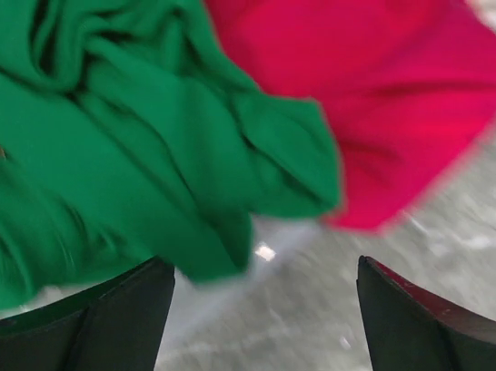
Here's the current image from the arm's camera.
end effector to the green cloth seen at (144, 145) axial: 0.8 inches
